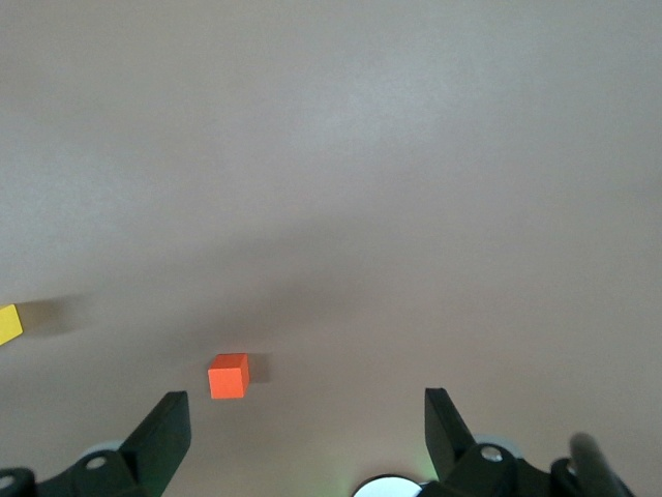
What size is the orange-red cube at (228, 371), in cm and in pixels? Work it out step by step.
Actual size ≈ 6.5 cm
Endpoints: (228, 354), (228, 398)
Size in pixels = 398 - 354 = 44 px
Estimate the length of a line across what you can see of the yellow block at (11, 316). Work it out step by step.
Actual size ≈ 5.2 cm
Endpoints: (11, 304), (11, 339)
Size in pixels = 339 - 304 = 35 px
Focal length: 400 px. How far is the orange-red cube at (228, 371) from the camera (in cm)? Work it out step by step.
Distance from the camera = focal length · actual size / size in pixels = 400 · 6.5 / 44 = 59.1 cm
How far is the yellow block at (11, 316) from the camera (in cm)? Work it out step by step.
Distance from the camera = focal length · actual size / size in pixels = 400 · 5.2 / 35 = 59.4 cm
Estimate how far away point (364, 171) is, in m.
0.580
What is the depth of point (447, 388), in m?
0.655
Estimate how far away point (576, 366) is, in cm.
64.7
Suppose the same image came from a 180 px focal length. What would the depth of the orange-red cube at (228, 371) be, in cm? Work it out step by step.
Distance from the camera = focal length · actual size / size in pixels = 180 · 6.5 / 44 = 26.6 cm
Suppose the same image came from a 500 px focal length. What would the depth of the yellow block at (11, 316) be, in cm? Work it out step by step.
Distance from the camera = focal length · actual size / size in pixels = 500 · 5.2 / 35 = 74.3 cm
